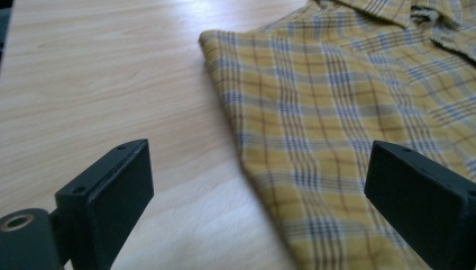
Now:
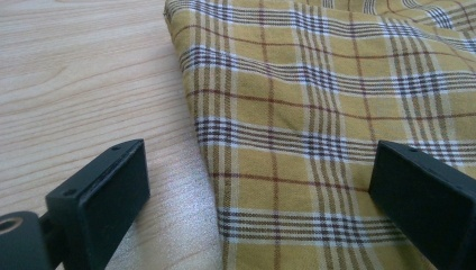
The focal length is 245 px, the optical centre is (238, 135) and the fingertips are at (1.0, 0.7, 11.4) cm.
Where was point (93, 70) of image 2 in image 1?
[155, 73]
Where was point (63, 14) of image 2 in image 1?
[129, 41]
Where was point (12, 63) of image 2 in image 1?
[105, 70]
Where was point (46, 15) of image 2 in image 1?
[119, 42]
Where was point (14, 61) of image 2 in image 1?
[105, 69]
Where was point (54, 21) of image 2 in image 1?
[125, 46]
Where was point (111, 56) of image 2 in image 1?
[165, 66]
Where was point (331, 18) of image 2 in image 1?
[293, 42]
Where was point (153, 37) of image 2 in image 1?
[190, 55]
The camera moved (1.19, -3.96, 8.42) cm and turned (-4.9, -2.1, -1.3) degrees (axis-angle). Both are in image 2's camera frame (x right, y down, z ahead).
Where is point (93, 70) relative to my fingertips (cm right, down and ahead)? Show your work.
In image 1: (155, 73)
Lens distortion: small
Corrected for the turn = (155, 73) rotated by (4.9, 2.1, 1.3) degrees = (165, 49)
Shift in x = 165 - 93 = 72 px
Pixels from centre = 165 - 238 = -73 px
Depth = (focal length * move right - pixels from centre * move ahead) / shift = (245 * 1.19 - (-73) * 8.42) / 72 = (291.55 - (-614.66)) / 72 = 906.21 / 72 = 12.6 cm
Right of the camera = (x - centre x) * depth / focal length = (93 - 238) * 12.6 / 245 = -7.5 cm
Down from the camera = (y - centre y) * depth / focal length = (70 - 135) * 12.6 / 245 = -3.3 cm
Offset = (right, down, depth) - fingertips = (-7.5, -3.3, 12.6) - (1.0, 0.7, 11.4) = (-8.5, -4.0, 1.2) cm
Between the fingers? no
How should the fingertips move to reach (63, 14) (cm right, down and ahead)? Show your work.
In image 1: (129, 41)
Lens distortion: small
Corrected for the turn = (129, 41) rotated by (4.9, 2.1, 1.3) degrees = (138, 15)
Shift in x = 138 - 63 = 75 px
Pixels from centre = 138 - 238 = -100 px
Depth = (focal length * move right - pixels from centre * move ahead) / shift = (245 * 1.19 - (-100) * 8.42) / 75 = (291.55 - (-842)) / 75 = 1133.55 / 75 = 15.1 cm
Right of the camera ~ -10.9 cm
Down from the camera ~ -7.6 cm
Offset = (right, down, depth) - fingertips = (-10.9, -7.6, 15.1) - (1.0, 0.7, 11.4) = (-11.9, -8.3, 3.7) cm
Between the fingers? no
